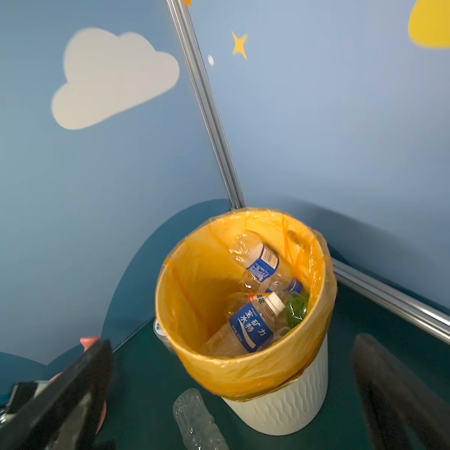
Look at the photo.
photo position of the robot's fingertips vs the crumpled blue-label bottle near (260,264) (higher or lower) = lower
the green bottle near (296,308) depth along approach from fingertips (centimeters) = 21.7
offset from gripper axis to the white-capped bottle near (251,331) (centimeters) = 3.7 to the right and 22.5 down
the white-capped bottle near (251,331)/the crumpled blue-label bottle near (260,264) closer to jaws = white-capped bottle
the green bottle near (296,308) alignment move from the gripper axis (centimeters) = 10.4 to the right and 19.8 down
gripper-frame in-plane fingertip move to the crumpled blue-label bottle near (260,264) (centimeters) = 6.0 to the right and 18.5 down
